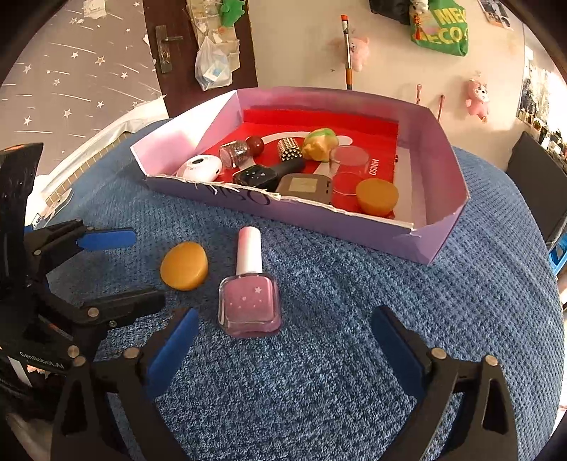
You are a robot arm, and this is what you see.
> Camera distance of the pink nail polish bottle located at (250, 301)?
Roughly 11.8 cm from the viewpoint.
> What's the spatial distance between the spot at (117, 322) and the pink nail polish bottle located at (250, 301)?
7.9 cm
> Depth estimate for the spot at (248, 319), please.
Estimated at 11.3 cm.
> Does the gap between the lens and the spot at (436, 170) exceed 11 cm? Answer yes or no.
yes
